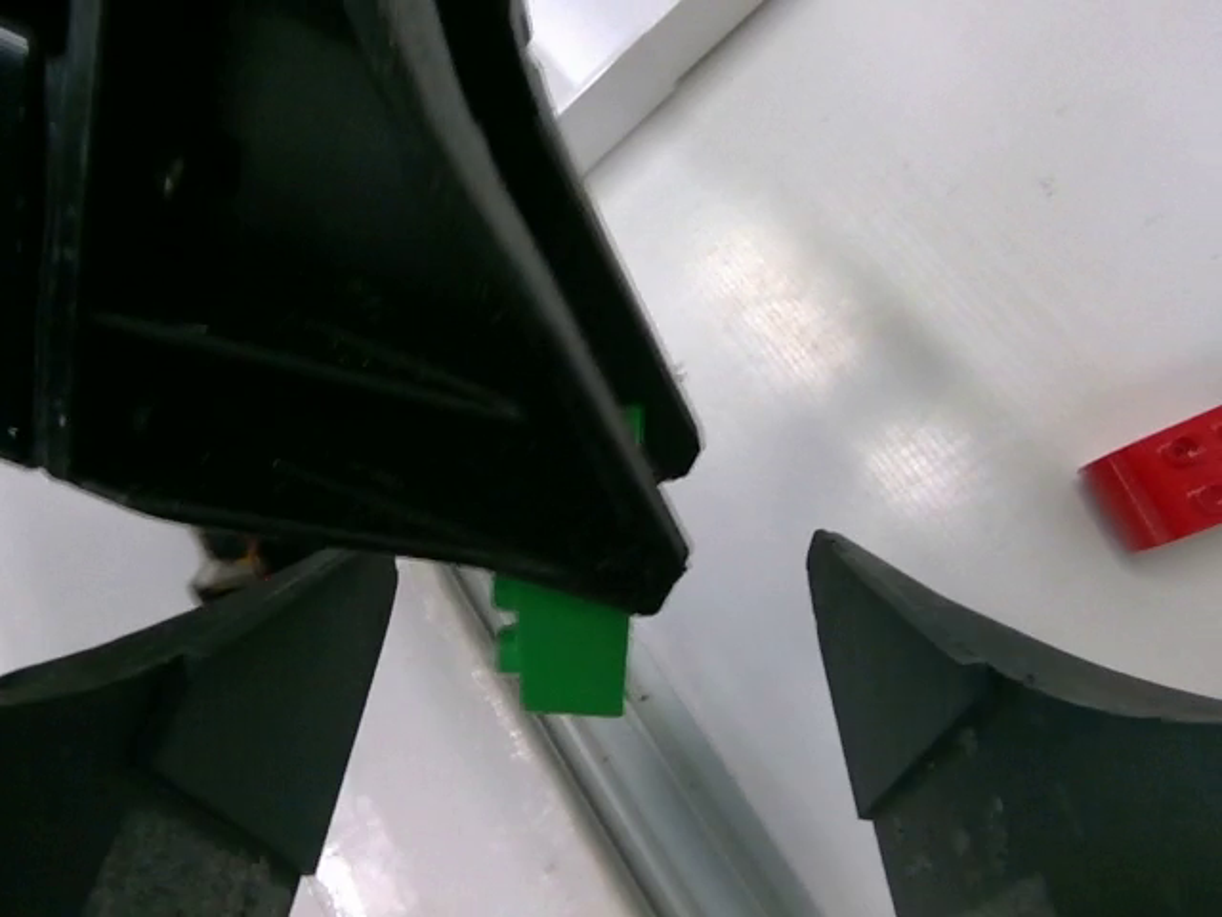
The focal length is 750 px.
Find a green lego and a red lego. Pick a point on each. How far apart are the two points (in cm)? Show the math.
Green lego: pixel (566, 644), depth ≈ 12.5 cm
Red lego: pixel (1156, 486), depth ≈ 22.7 cm
Offset in the image plane ≈ 17.3 cm
Depth offset = 22.7 - 12.5 = 10.2 cm
Total distance = √(offset in the image plane² + depth offset²) = √(17.3² + 10.2²) = 20.1 cm
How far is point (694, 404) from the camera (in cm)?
32.7
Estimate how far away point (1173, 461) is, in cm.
22.3
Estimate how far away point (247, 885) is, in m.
0.095
